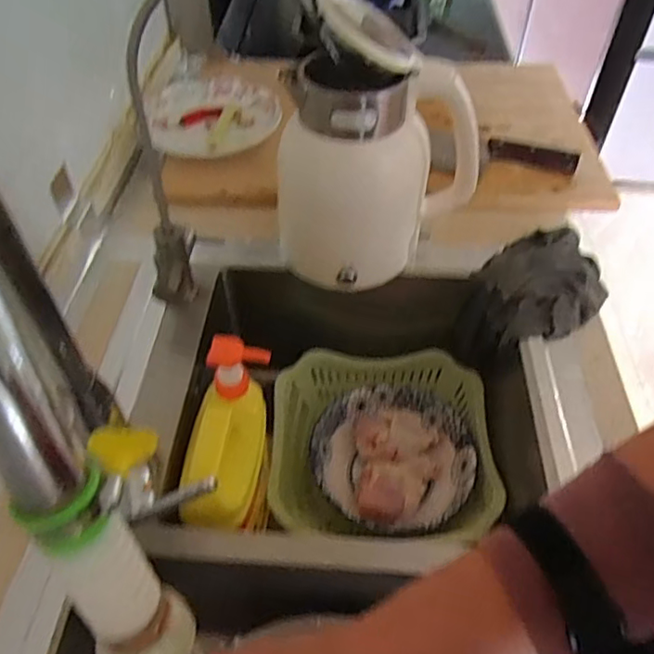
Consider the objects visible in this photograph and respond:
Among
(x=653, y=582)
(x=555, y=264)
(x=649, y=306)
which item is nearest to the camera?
(x=653, y=582)

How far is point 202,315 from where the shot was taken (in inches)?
27.07

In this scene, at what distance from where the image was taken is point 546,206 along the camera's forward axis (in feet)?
2.466

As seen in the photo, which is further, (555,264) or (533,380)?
(555,264)

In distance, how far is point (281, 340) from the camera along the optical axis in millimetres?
776

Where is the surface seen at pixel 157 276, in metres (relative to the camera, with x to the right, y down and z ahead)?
(-0.172, -0.051, 0.595)

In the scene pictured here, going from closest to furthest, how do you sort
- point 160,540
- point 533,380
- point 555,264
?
1. point 160,540
2. point 533,380
3. point 555,264

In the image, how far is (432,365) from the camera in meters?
0.748

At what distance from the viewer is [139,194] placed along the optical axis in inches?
27.36

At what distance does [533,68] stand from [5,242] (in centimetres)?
87.8

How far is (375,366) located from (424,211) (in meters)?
0.201

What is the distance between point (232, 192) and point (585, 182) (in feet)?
1.460

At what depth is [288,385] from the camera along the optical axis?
72.2 cm

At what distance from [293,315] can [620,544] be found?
0.530 m

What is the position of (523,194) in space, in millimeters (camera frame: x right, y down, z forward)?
(248, -167, 756)

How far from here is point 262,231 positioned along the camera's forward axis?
765 millimetres

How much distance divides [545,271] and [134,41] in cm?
46.0

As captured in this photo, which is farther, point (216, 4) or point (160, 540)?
point (216, 4)

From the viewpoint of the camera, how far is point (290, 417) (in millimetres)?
704

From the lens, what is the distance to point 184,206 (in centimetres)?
75.4

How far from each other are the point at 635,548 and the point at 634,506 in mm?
19

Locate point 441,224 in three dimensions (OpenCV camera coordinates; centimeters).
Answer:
(14.3, -12.8, 75.0)

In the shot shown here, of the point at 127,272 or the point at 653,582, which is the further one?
the point at 127,272
